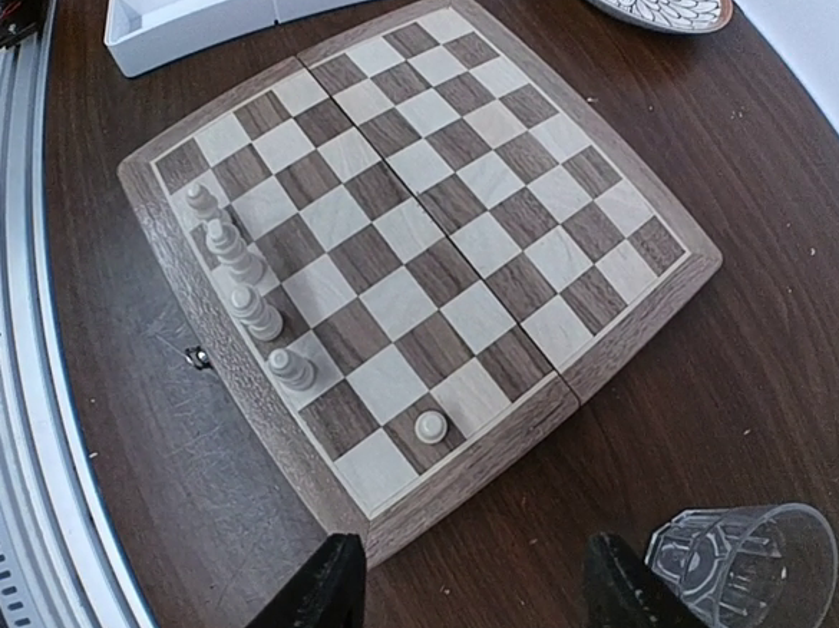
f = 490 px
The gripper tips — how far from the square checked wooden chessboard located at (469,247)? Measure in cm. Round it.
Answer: My estimate: 19 centimetres.
